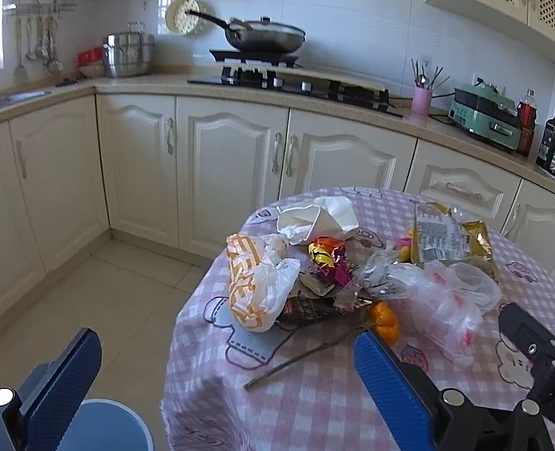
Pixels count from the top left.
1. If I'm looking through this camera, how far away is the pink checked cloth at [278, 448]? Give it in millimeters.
The distance between the lens and the pink checked cloth at [278, 448] is 168 mm.
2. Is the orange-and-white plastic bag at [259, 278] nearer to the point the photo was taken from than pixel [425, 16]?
Yep.
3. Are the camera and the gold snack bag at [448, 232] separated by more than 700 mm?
Nope.
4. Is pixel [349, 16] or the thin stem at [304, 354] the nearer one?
Looking at pixel [349, 16] and the thin stem at [304, 354], what sits nearer the lens is the thin stem at [304, 354].
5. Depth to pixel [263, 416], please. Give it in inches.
Pixel [263, 416] sits 7.4 in from the camera.
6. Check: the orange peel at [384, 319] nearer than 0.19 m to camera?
Nope.
